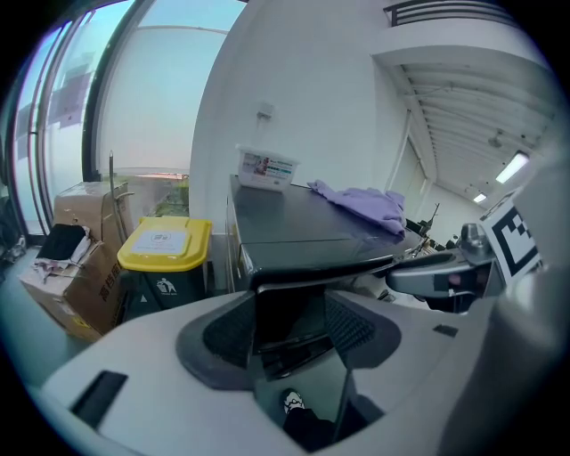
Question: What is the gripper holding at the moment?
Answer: The gripper isn't holding anything.

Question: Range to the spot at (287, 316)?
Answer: Its depth is about 10.1 cm.

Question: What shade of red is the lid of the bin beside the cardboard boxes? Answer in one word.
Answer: Yellow

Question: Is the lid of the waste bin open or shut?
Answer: The bin's lid is shut.

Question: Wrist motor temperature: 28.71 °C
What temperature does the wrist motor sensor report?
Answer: 28.71 °C

